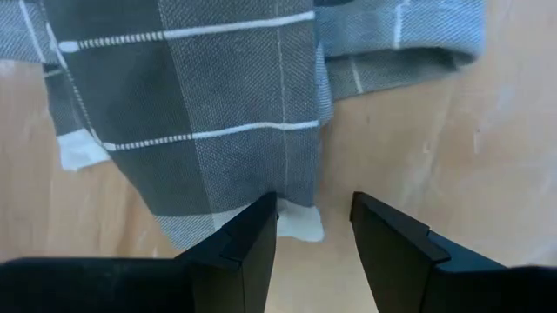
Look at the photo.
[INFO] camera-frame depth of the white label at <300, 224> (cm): 10.9
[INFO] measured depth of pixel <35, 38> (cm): 10.8
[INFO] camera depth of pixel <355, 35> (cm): 9.2
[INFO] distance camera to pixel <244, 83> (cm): 9.6
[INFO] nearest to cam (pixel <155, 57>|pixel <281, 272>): pixel <155, 57>
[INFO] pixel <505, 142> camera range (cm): 8.9
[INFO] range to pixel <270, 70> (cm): 9.3
